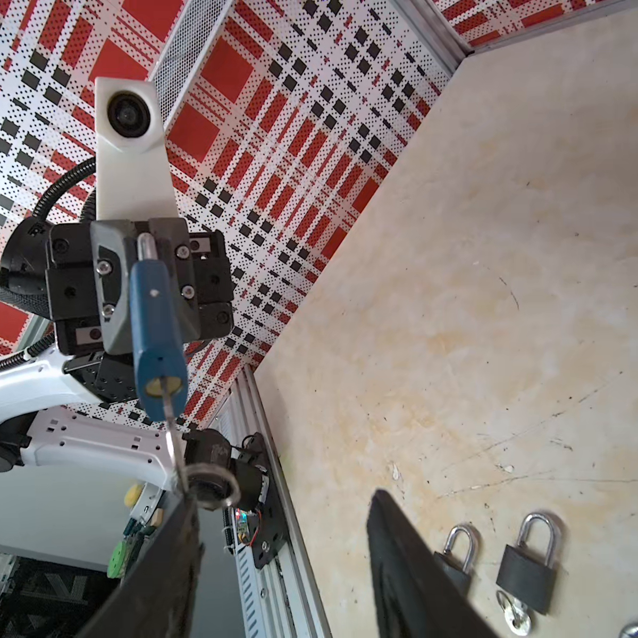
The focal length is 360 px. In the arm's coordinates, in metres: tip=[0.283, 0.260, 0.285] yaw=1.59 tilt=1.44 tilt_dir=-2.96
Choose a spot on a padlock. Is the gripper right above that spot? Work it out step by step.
Padlock: at (526, 577)
Where the gripper would land: below the picture
Offset right in the picture ≈ -0.039 m
Offset up in the picture ≈ 0.044 m
Picture right, in the arm's axes = (cos(yaw), sin(yaw)) = (cos(1.59), sin(1.59)) = (-0.019, 1.000)
Picture up, in the arm's axes = (-sin(yaw), cos(yaw)) = (-1.000, -0.019)
Move = offset right × picture right + offset up × picture up = -0.039 × (-0.019, 1.000) + 0.044 × (-1.000, -0.019) = (-0.043, -0.040) m
New position = tip + move = (0.283, 0.260) + (-0.043, -0.040) = (0.240, 0.220) m
Distance to move = √((-0.043)² + (-0.040)²) = 0.059 m
Lined up (within 0.02 m)? 0.059 ≥ 0.02, so no
